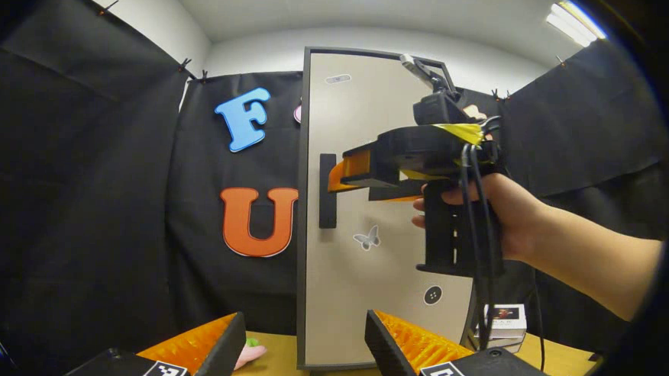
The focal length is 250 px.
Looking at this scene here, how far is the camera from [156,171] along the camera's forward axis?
0.742 metres

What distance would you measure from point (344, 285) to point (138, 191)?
2.542 ft

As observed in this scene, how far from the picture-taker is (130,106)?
0.599 metres

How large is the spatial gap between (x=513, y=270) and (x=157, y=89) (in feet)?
5.580

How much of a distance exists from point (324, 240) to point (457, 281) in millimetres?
287

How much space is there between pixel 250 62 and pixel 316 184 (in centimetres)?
152.4

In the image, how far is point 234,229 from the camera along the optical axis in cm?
82.0

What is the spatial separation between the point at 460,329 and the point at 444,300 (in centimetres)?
10.4

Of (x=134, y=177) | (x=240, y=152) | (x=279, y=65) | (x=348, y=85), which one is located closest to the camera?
(x=348, y=85)

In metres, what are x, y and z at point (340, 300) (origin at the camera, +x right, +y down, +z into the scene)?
(0.013, 0.220, 0.383)

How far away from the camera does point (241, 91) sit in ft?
3.222

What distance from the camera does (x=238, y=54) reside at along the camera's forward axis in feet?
4.756

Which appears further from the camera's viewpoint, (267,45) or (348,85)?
(267,45)

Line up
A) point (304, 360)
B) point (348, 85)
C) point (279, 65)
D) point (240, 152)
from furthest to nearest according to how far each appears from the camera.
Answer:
point (279, 65) → point (240, 152) → point (348, 85) → point (304, 360)

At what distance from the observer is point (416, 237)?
418 mm

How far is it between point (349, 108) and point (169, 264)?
0.888 m

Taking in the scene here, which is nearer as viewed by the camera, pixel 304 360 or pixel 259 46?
pixel 304 360

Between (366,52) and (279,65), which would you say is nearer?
(366,52)

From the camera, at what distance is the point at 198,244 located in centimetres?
79.0

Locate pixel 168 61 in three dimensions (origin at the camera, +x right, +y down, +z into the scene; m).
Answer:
(-0.677, -0.639, 0.725)

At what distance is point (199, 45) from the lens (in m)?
1.332

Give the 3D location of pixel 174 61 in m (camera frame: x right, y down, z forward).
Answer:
(-0.672, -0.656, 0.761)

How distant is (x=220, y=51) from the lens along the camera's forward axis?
1.459 m
